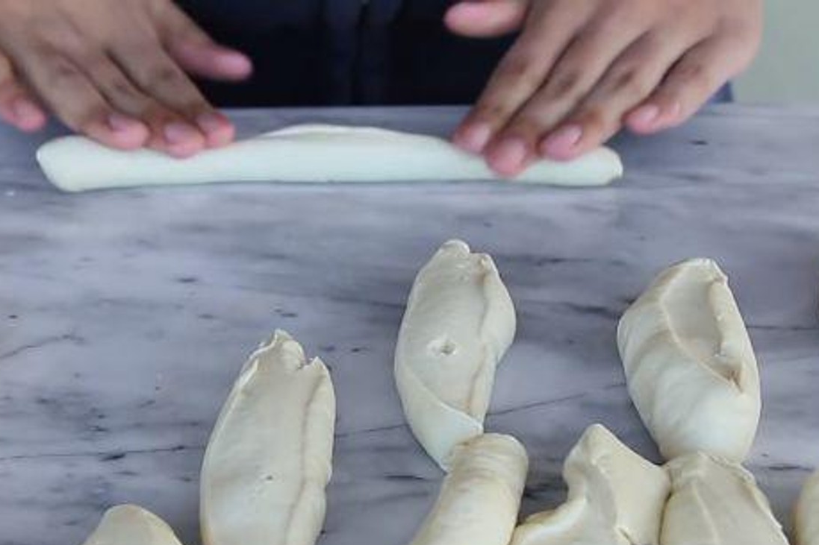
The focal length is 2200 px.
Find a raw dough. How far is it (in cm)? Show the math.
Position in the image: (303, 163)
Endpoints: (38, 159), (618, 163)
Size in the image = sqrt((618 - 38)^2 + (163 - 159)^2) = 580 px
Real size: about 23.1 cm
Depth = focal length * real size / size in the image = 2200 * 23.1 / 580 = 87.6 cm
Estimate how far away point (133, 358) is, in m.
0.796
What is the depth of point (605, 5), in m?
0.917
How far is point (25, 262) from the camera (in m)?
0.847
